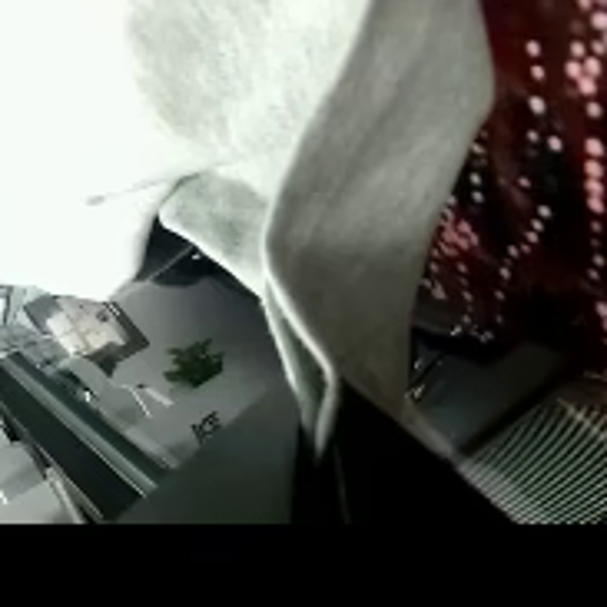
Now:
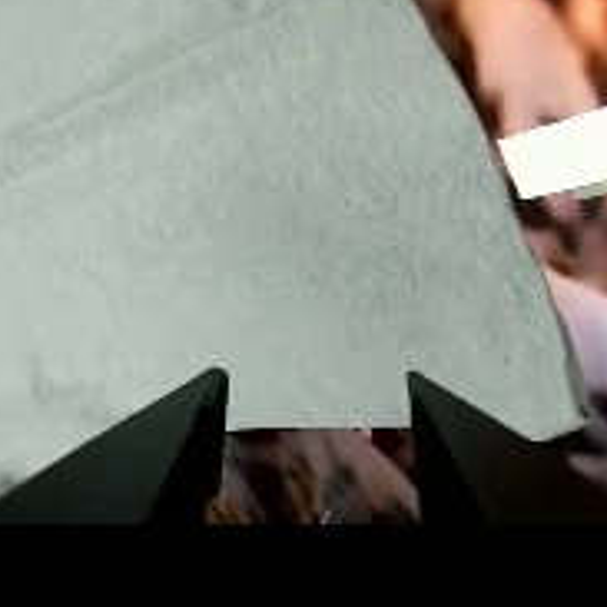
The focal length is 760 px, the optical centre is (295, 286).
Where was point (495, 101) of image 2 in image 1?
out of view
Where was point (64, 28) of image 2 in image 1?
out of view
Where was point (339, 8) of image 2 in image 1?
out of view
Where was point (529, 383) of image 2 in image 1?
out of view
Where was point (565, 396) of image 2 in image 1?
out of view
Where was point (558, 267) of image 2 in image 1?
out of view
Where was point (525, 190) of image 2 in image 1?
out of view
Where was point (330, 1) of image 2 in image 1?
out of view
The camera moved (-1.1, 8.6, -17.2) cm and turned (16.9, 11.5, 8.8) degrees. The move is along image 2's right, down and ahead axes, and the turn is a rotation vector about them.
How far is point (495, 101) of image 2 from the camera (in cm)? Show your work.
Match in image 1: out of view, so can't triangulate
Depth ≈ 27.9 cm
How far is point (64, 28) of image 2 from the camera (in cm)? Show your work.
Match in image 1: out of view, so can't triangulate
Depth ≈ 40.0 cm
